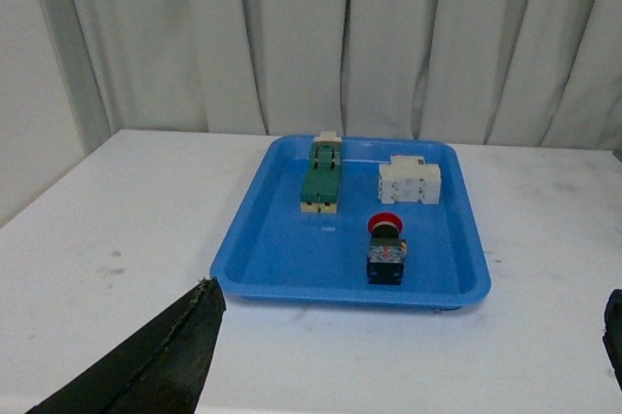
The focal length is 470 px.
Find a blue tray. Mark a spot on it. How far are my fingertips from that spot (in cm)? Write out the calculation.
Where the fingertips would meet: at (404, 285), depth ≈ 10.2 cm
Blue tray: at (283, 253), depth ≈ 51.8 cm
Ahead = object depth − fingertip depth = 51.8 − 10.2 = 41.6 cm
Right of the fingertips ≈ -9.6 cm
Down from the fingertips ≈ 5.2 cm
Total distance = √(ahead² + right² + down²) = √(41.6² + (-9.6)² + 5.2²) = 43.0 cm
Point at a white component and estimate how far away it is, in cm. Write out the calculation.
Location: (408, 179)
Opposite edges: (379, 179), (440, 179)
Apparent size = 440 − 379 = 61 px
Real size ≈ 7.7 cm
Depth = focal length × real size ÷ apparent size = 470 × 7.7 ÷ 61 = 59.3 cm
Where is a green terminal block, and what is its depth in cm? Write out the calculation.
Location: (320, 191)
Opposite edges: (307, 170), (340, 175)
Apparent size = √((340 − 307)² + (175 − 170)²) = 33 px
Real size ≈ 4.3 cm
Depth = focal length × real size ÷ apparent size = 470 × 4.3 ÷ 33 = 61.2 cm
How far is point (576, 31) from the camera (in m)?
0.656
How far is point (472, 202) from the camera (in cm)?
61.8
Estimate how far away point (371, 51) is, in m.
0.662
